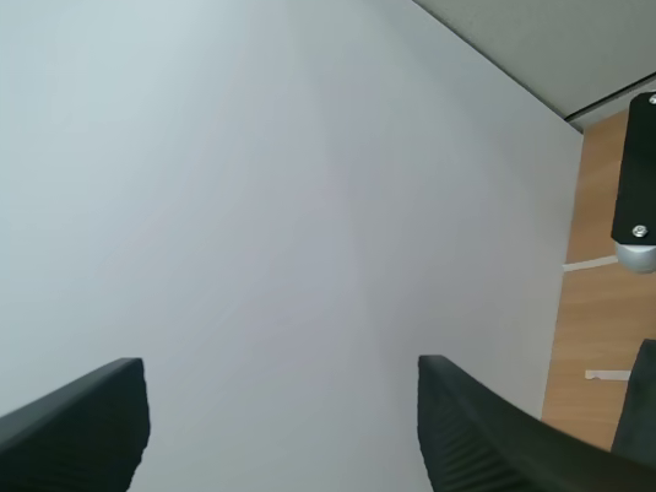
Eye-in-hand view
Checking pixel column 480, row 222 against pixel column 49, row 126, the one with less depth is pixel column 49, row 126.
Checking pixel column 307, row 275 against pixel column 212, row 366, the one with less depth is pixel column 212, row 366.
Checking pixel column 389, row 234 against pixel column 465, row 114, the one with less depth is pixel column 389, row 234.
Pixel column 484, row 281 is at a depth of 63.4 centimetres.
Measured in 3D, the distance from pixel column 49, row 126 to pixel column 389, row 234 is 35.9 centimetres.
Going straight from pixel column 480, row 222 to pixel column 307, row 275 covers 28.1 centimetres.
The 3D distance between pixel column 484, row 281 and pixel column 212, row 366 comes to 37.9 centimetres.
